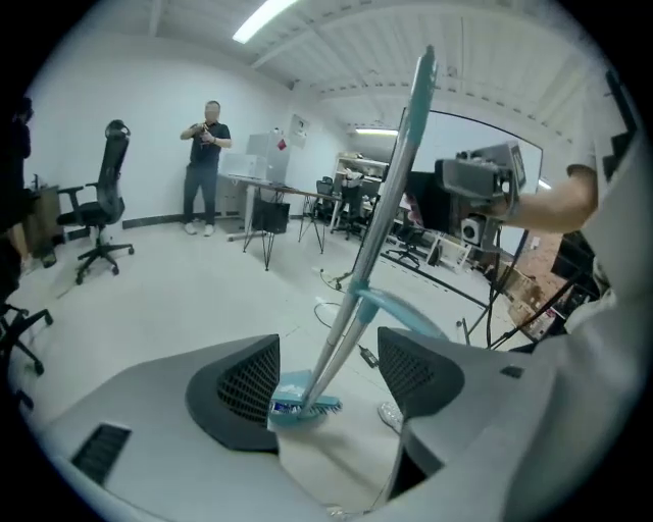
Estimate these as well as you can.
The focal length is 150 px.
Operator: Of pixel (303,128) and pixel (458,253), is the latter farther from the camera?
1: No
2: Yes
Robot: 2
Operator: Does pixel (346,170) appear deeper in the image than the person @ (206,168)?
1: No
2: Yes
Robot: 2
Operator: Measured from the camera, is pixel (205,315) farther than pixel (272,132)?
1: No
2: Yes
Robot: 1
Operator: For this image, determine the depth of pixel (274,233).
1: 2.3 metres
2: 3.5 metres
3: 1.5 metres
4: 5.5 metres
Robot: 1
